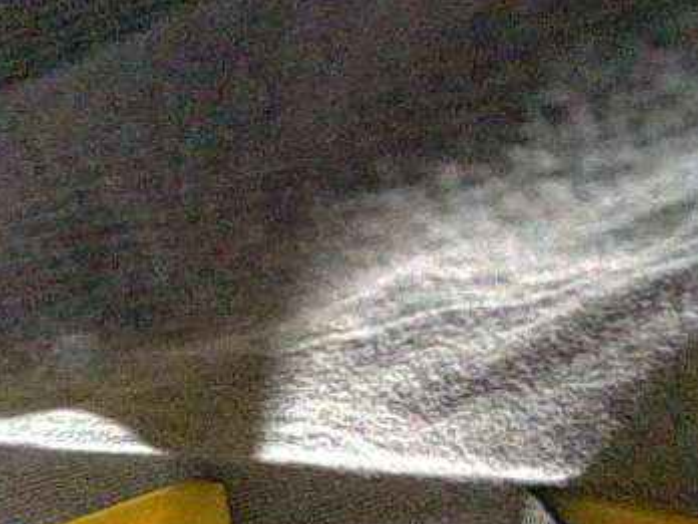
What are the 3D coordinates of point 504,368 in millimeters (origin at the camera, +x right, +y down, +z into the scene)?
(15, 10, 76)

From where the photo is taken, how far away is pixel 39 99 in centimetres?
6.2

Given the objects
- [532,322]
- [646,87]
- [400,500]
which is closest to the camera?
[646,87]

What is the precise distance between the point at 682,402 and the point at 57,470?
0.230 feet

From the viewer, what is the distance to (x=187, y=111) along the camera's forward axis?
5.9 centimetres

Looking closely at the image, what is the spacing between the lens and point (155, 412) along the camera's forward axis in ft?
0.278

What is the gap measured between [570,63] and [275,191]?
24 millimetres

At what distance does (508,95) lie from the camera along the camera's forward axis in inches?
2.08

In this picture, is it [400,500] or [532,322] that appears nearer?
[532,322]

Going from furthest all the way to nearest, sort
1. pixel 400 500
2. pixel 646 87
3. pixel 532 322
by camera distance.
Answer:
pixel 400 500 > pixel 532 322 > pixel 646 87

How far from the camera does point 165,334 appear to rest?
7.1 cm

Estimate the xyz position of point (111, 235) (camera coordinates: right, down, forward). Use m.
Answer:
(-0.020, -0.002, 0.066)

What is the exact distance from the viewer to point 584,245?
6.2 centimetres

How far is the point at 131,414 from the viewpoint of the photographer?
8.5 centimetres

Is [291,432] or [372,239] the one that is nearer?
[372,239]

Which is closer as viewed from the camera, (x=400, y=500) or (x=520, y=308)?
(x=520, y=308)

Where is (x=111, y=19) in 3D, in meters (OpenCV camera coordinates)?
(-0.017, -0.018, 0.057)

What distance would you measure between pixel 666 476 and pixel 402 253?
44mm

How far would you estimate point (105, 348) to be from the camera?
7.3 centimetres

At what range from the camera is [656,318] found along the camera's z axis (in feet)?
0.233

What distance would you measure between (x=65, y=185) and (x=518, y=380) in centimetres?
4.5

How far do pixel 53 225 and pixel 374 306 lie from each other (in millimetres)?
28
